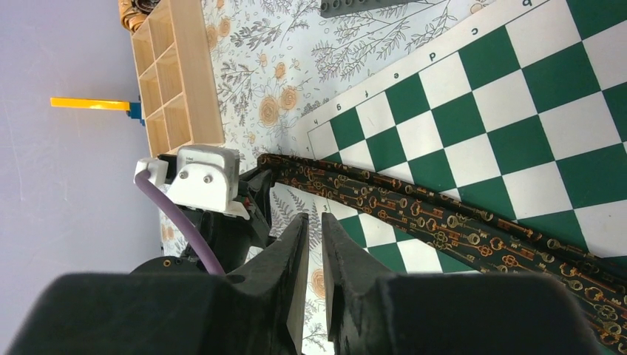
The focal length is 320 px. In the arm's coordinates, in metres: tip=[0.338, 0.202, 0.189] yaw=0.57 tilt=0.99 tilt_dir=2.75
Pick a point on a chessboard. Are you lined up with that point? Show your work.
Chessboard: pixel (486, 120)
Going straight down, the gripper lands at: (450, 182)
Gap right in the image ≈ 0.027 m
Gap up in the image ≈ 0.054 m
Image right, in the arm's axes = (cos(yaw), sin(yaw)) = (cos(0.57), sin(0.57)) = (0.842, 0.540)
Image up, in the arm's axes = (-sin(yaw), cos(yaw)) = (-0.540, 0.842)
Move = gap right × image right + gap up × image up = 0.027 × (0.842, 0.540) + 0.054 × (-0.540, 0.842) = (-0.006, 0.060) m
Goal = tip + move = (0.338, 0.202) + (-0.006, 0.060) = (0.332, 0.262) m
Length of the move = √((-0.006)² + 0.060²) = 0.060 m
Lined up (within 0.02 m)? 0.060 ≥ 0.02, so no
